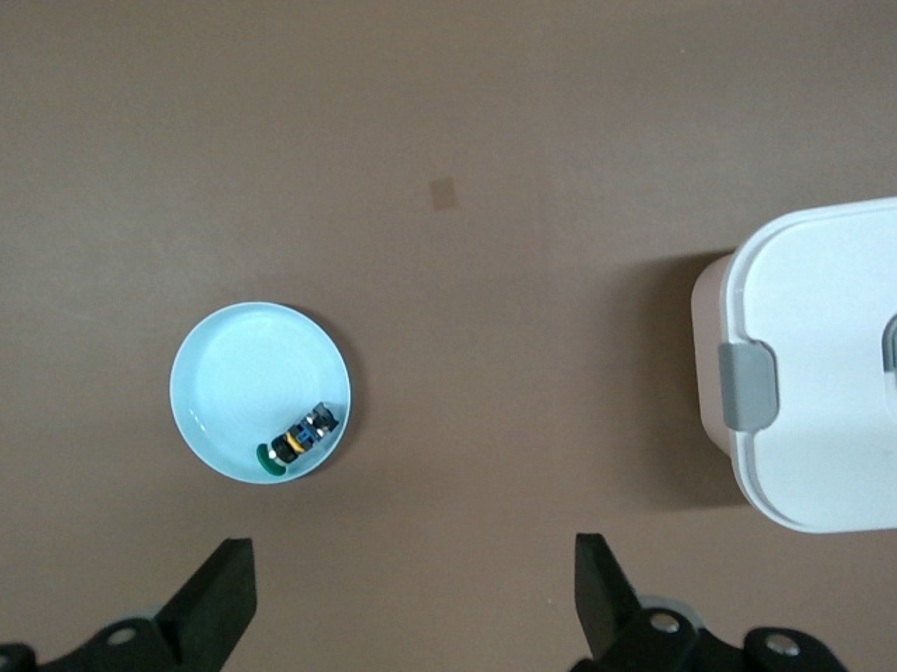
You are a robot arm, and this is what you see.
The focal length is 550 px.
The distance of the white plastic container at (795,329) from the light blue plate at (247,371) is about 19.2 inches.
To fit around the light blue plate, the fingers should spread 7.2 inches.
